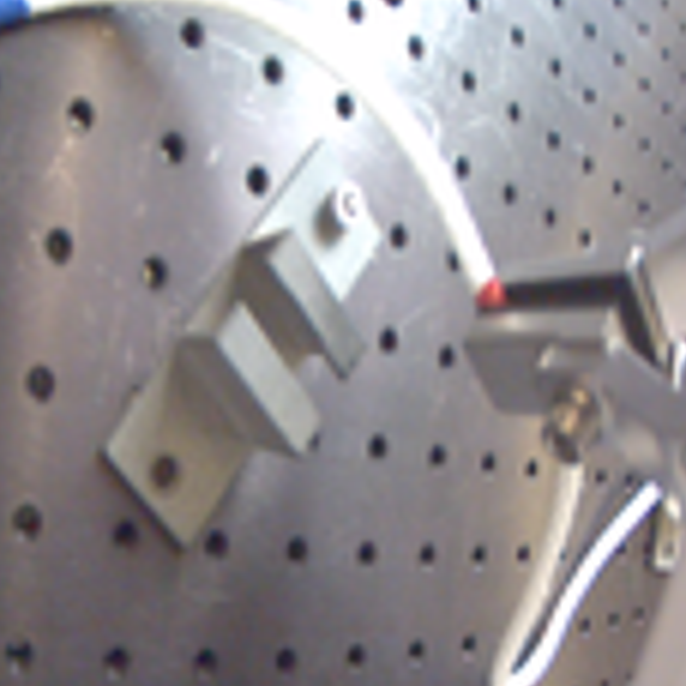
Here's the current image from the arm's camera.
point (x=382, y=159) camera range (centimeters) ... 18.8
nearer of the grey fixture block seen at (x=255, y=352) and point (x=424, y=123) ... grey fixture block seen at (x=255, y=352)
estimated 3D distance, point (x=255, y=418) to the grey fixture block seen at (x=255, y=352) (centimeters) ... 1.4
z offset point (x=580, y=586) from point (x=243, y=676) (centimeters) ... 8.0
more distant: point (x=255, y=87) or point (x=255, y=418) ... point (x=255, y=87)
